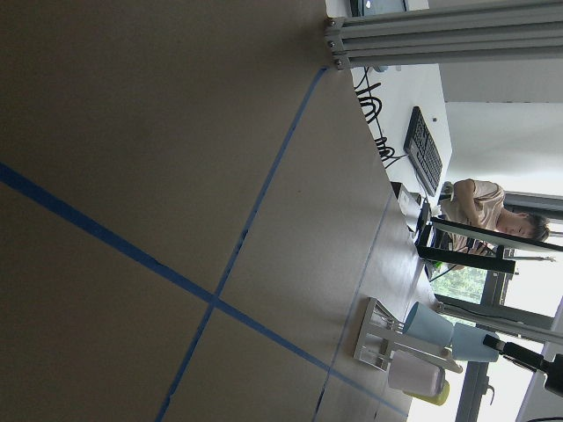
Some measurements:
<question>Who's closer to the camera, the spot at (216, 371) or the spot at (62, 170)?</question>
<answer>the spot at (62, 170)</answer>
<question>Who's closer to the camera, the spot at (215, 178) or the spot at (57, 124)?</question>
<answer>the spot at (57, 124)</answer>
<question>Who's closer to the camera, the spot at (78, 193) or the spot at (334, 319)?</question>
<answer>the spot at (78, 193)</answer>
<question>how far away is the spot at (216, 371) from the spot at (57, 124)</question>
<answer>31.5 centimetres</answer>
